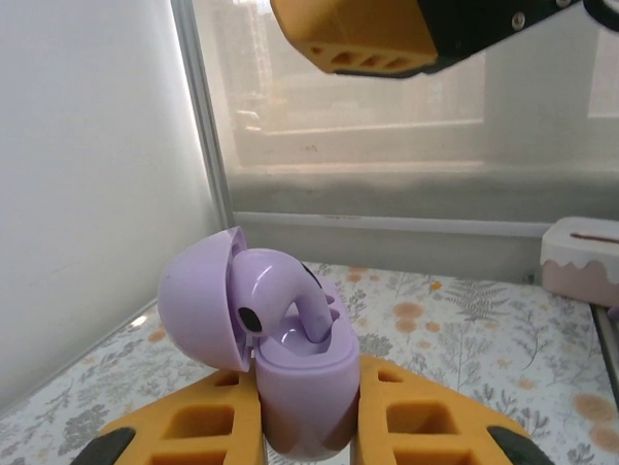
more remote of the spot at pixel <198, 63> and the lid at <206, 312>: spot at pixel <198, 63>
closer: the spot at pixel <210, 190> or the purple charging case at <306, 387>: purple charging case at <306, 387>
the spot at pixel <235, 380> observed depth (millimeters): 81
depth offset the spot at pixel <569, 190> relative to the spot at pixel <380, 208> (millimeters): -157
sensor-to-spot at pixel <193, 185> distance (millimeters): 921
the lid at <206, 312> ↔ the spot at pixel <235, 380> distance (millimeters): 19
